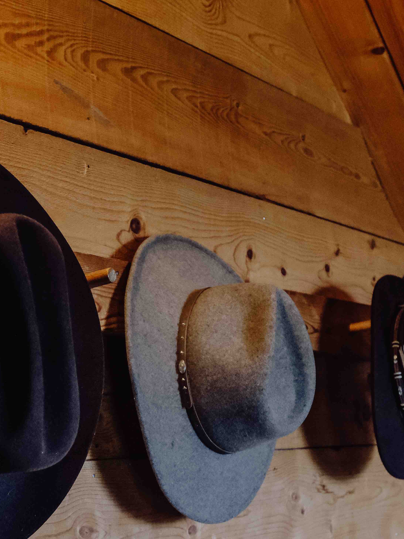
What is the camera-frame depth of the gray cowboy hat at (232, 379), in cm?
119.2
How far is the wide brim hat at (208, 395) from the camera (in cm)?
119.2
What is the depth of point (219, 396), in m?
1.127
